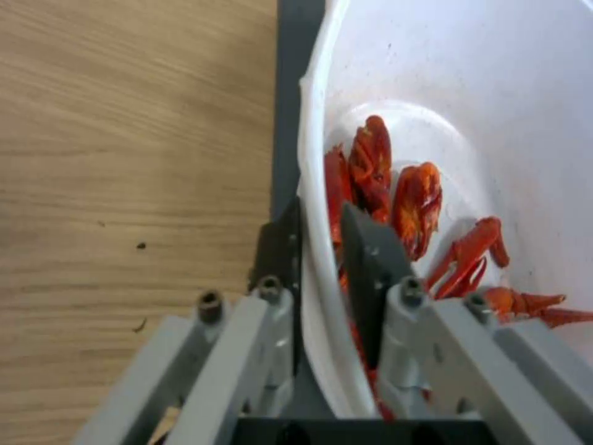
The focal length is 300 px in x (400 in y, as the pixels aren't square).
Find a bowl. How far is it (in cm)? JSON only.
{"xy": [470, 93], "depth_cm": 18.9}
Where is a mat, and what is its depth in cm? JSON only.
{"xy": [289, 93], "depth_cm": 20.1}
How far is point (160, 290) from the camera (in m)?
0.15
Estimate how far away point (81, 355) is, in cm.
13.3
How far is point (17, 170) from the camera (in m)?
0.14
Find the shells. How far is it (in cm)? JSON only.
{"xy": [418, 207], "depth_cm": 17.4}
